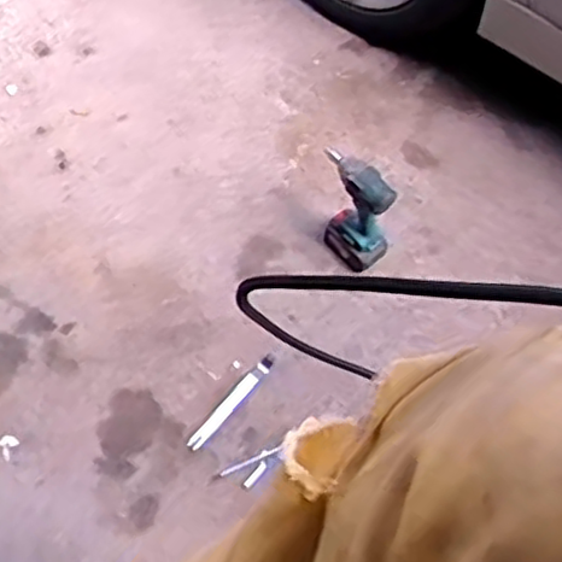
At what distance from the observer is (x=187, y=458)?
1602 mm

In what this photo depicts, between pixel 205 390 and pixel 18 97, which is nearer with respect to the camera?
pixel 205 390

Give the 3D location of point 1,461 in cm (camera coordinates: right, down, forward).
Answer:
(-53.3, 34.4, 156.5)

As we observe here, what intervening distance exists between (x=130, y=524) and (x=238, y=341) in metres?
0.405

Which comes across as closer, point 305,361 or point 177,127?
point 305,361

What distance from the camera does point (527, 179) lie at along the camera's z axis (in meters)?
1.898

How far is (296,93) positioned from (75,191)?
0.629 m

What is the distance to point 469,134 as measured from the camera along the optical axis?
200.5 centimetres

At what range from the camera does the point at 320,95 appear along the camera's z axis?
6.898 feet

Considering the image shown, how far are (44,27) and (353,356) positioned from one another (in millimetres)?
1219

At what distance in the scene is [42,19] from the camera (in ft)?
7.085

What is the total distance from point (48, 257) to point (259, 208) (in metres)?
0.488

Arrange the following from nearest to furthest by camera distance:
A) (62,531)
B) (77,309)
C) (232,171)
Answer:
(62,531), (77,309), (232,171)

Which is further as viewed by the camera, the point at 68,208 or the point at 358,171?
the point at 68,208

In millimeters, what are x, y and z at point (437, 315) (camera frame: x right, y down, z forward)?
(329, 72, 1724)

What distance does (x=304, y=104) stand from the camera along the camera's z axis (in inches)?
82.14

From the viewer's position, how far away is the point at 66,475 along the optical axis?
157.6 cm

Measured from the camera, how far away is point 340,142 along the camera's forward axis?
2026 mm

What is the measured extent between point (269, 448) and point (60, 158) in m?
0.867

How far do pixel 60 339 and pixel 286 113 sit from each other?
0.809 m

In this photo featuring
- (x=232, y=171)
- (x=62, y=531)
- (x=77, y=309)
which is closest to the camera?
(x=62, y=531)

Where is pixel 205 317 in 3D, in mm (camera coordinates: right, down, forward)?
(-157, 76, 1697)

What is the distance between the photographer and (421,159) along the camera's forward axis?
197.5 centimetres
